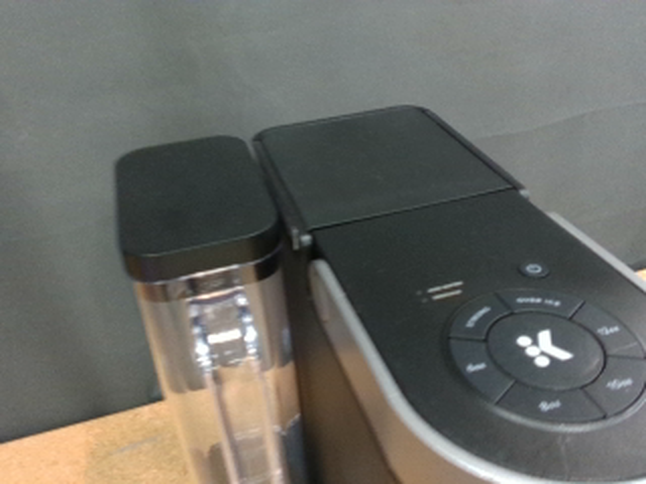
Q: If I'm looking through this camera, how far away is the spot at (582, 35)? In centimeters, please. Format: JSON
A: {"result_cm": 60.9}
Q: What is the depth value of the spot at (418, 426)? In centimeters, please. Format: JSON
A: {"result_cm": 19.1}
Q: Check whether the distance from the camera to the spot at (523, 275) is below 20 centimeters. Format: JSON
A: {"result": false}
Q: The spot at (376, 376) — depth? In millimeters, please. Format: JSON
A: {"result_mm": 210}
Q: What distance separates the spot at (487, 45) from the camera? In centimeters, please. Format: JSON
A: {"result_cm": 58.1}
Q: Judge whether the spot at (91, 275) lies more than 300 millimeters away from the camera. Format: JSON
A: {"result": true}
